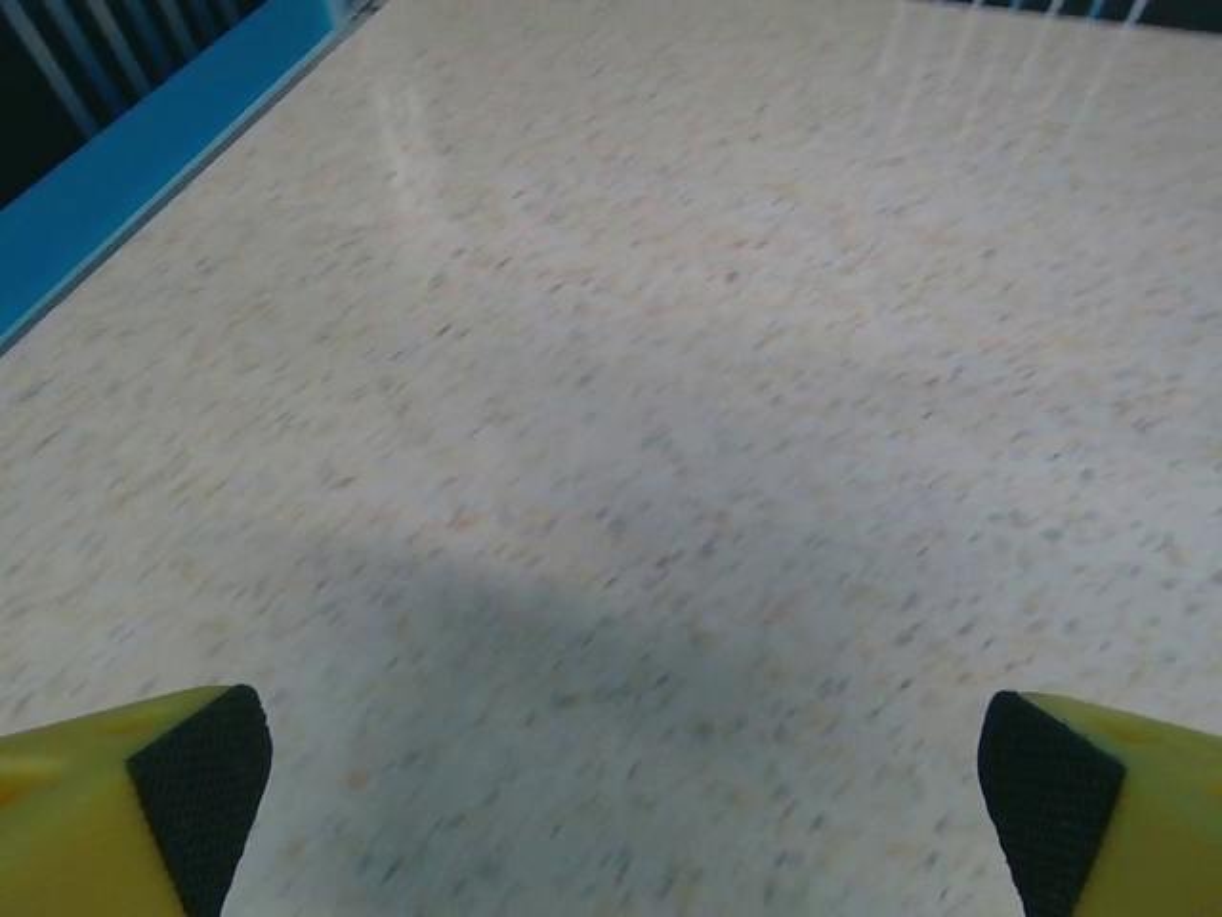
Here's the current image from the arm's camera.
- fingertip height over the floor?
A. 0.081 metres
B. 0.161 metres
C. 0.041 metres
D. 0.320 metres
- A
